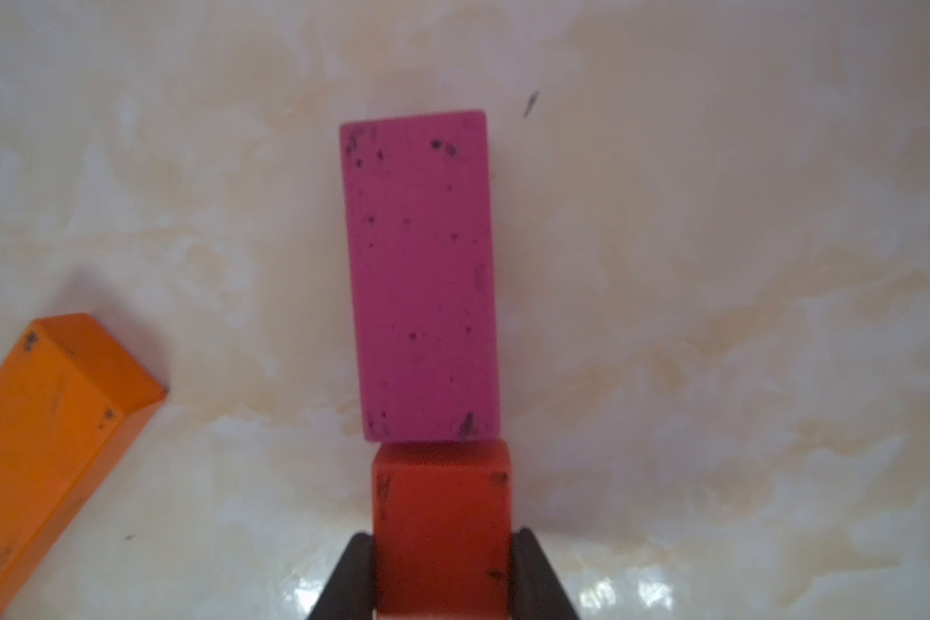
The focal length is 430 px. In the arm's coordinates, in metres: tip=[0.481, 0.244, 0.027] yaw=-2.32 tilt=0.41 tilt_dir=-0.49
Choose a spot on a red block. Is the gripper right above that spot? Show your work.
Red block: pixel (442, 511)
Where the gripper would land: (435, 557)
Gap right in the image: about 0.002 m
Gap up in the image: about 0.014 m
Image right, in the arm's axes = (cos(yaw), sin(yaw)) = (cos(-2.32), sin(-2.32)) = (-0.681, -0.732)
Image up, in the arm's axes = (-sin(yaw), cos(yaw)) = (0.732, -0.681)
Move = gap right * image right + gap up * image up = 0.002 * (-0.681, -0.732) + 0.014 * (0.732, -0.681) = (0.009, -0.011) m
New position = tip + move = (0.481, 0.244) + (0.009, -0.011) = (0.490, 0.233) m
Length of the move = sqrt(0.009^2 + (-0.011)^2) = 0.014 m
Lined up (within 0.02 m)? 0.014 < 0.02, so yes
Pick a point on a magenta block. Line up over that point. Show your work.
Magenta block: pixel (421, 270)
Where the gripper would land: (435, 557)
Gap right in the image: about -0.003 m
Gap up in the image: about 0.059 m
Image right, in the arm's axes = (cos(yaw), sin(yaw)) = (cos(-2.32), sin(-2.32)) = (-0.681, -0.732)
Image up, in the arm's axes = (-sin(yaw), cos(yaw)) = (0.732, -0.681)
Move = gap right * image right + gap up * image up = -0.003 * (-0.681, -0.732) + 0.059 * (0.732, -0.681) = (0.045, -0.038) m
New position = tip + move = (0.481, 0.244) + (0.045, -0.038) = (0.526, 0.206) m
Length of the move = sqrt(0.045^2 + (-0.038)^2) = 0.059 m
Lined up before the move (within 0.02 m)? 0.059 >= 0.02, so no
